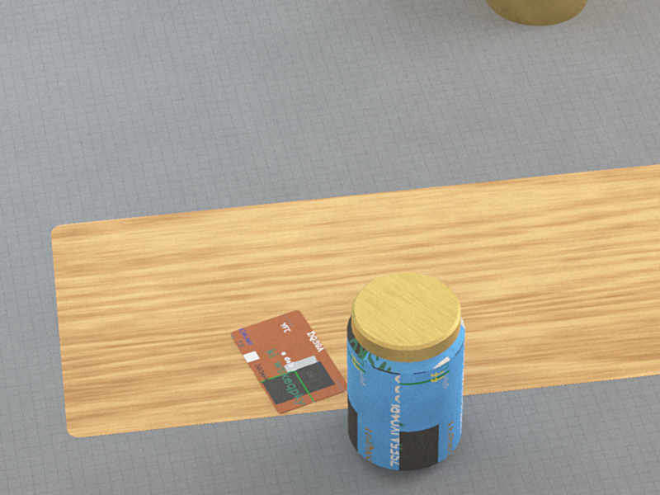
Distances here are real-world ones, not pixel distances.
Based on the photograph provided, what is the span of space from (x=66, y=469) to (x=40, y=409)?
59mm

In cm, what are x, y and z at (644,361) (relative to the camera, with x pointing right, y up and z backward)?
(21.8, -7.9, -175.2)

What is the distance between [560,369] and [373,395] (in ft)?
0.573

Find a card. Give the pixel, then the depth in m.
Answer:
[289, 361], 1.755 m

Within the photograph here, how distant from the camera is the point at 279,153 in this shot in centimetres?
191.4

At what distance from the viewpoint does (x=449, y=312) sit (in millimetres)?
1621

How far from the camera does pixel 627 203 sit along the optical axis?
6.132 feet

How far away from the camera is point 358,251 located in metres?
1.835

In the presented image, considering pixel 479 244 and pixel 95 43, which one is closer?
pixel 479 244

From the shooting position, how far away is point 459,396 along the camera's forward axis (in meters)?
1.660

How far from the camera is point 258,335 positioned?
5.820 ft

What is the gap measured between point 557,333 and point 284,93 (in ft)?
1.076

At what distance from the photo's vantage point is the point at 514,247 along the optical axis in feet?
6.024

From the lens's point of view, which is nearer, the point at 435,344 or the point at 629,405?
the point at 435,344

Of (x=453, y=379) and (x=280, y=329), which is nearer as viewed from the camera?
(x=453, y=379)

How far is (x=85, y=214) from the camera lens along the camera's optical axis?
186.7 centimetres

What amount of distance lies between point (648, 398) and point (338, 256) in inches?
10.07

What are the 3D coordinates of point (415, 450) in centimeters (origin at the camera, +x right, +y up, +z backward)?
(5.6, -13.4, -166.1)
